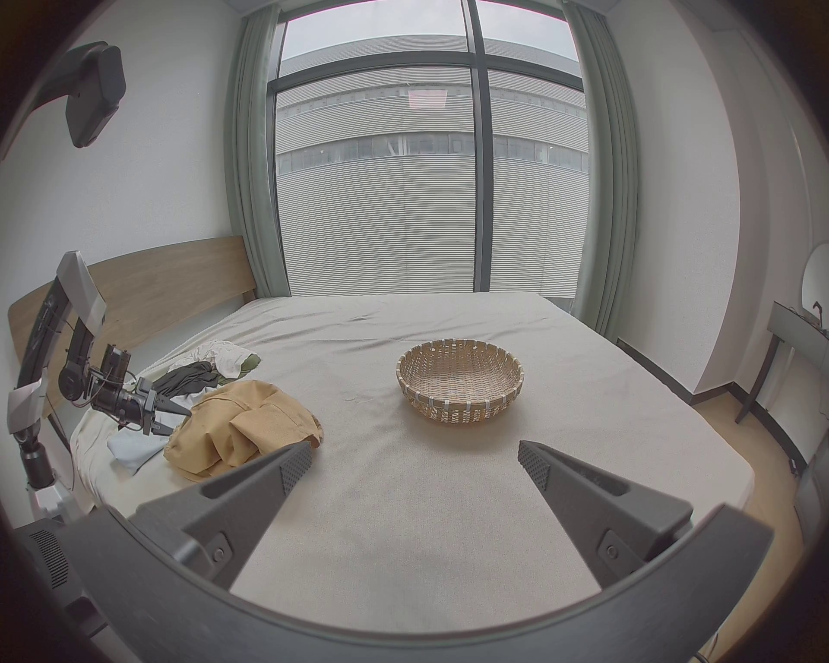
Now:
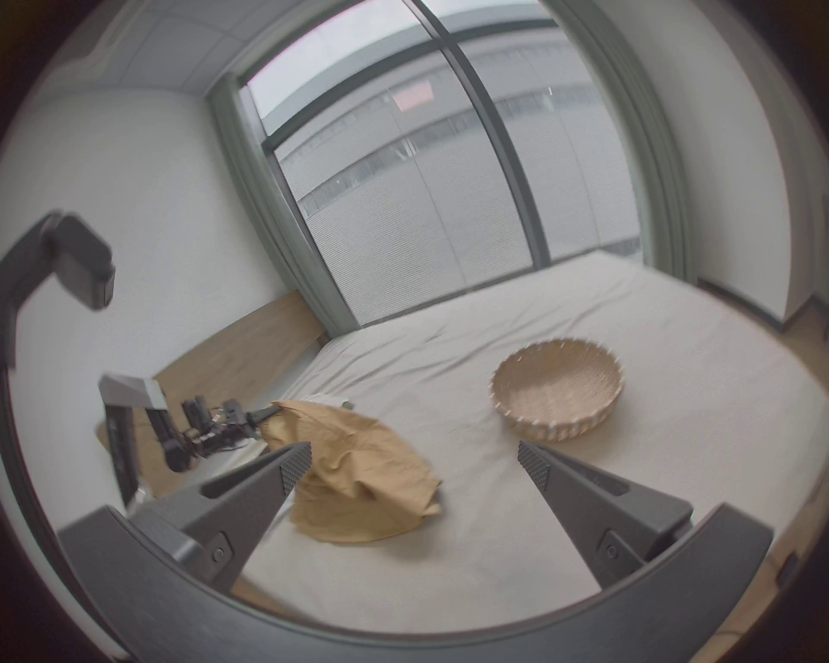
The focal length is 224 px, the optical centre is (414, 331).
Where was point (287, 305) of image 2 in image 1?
[226, 248]
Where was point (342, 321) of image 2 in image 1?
[275, 284]
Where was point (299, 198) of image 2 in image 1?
[279, 153]
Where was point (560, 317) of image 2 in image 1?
[480, 332]
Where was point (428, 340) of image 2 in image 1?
[353, 321]
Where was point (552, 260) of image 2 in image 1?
[490, 290]
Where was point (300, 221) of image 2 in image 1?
[271, 173]
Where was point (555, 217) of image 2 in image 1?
[505, 253]
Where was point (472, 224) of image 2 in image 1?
[430, 234]
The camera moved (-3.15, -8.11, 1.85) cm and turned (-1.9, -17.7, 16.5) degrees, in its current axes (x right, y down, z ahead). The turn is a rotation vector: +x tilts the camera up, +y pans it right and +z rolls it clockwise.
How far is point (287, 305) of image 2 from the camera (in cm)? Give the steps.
Same point in image 1: (226, 248)
Lens distortion: too large to triangulate
Depth ≈ 142.4 cm
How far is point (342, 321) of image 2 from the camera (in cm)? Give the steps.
Same point in image 1: (275, 284)
Lens distortion: too large to triangulate
Depth ≈ 161.1 cm
